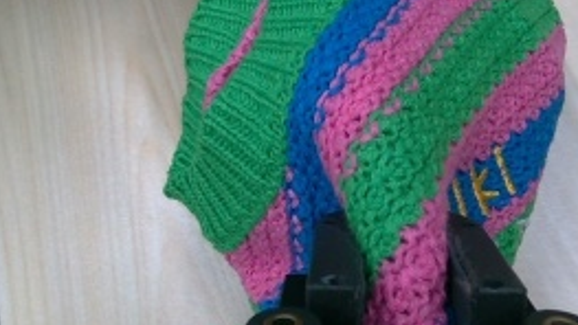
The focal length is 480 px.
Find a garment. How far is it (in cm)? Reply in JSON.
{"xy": [372, 106], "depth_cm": 9.4}
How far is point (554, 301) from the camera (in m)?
0.156
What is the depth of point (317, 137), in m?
0.098
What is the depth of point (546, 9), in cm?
12.8
